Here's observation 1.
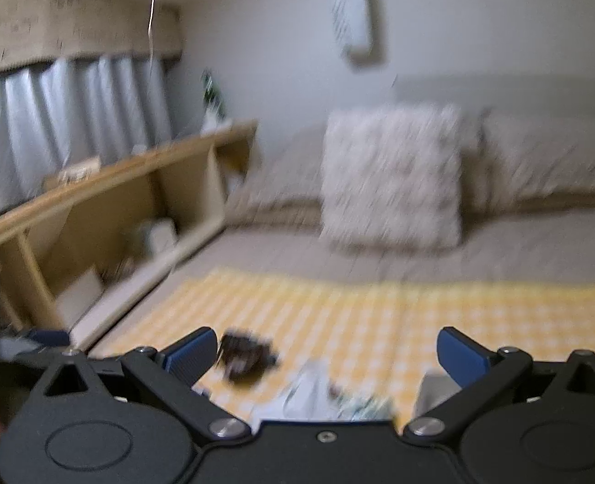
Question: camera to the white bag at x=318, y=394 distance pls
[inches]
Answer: Approximately 14.9 inches.

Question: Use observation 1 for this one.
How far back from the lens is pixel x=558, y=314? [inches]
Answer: Approximately 16.7 inches.

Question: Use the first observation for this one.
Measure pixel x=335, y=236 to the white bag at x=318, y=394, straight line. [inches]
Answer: Approximately 20.3 inches.

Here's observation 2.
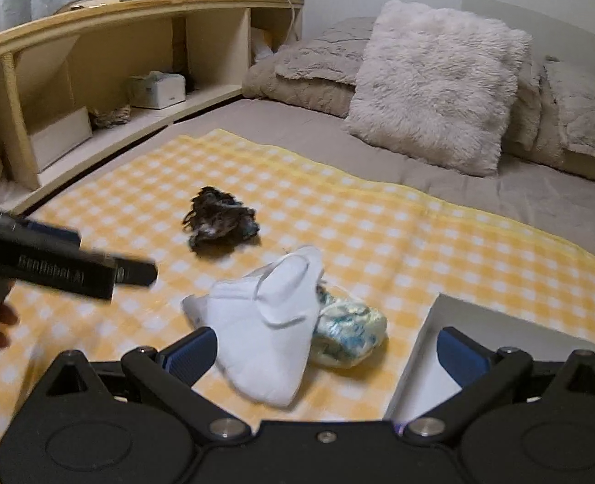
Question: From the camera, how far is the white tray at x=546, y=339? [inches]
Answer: Approximately 9.6 inches.

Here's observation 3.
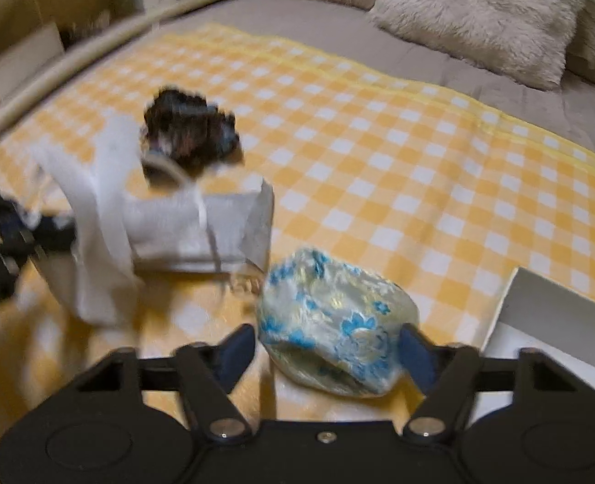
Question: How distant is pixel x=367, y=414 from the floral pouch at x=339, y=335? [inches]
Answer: Approximately 2.6 inches.

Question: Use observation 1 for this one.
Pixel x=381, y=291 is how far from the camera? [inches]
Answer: Approximately 24.9 inches.

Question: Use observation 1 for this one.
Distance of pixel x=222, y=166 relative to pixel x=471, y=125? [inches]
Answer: Approximately 35.6 inches.

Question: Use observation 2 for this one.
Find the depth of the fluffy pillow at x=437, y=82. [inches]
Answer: Approximately 22.8 inches.

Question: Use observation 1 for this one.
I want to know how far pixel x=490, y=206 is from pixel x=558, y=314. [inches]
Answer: Approximately 17.6 inches.

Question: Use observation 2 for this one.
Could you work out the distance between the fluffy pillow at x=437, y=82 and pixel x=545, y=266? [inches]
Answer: Approximately 16.2 inches.

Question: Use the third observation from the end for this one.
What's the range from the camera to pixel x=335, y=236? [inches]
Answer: Approximately 33.5 inches.

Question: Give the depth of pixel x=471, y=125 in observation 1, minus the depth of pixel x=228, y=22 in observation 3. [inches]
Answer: 16.5 inches.

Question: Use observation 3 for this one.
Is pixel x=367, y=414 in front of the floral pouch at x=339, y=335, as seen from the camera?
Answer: No.

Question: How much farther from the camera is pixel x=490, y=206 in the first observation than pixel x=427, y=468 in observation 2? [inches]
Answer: 30.0 inches.

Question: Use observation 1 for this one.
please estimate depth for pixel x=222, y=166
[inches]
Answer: Approximately 50.2 inches.

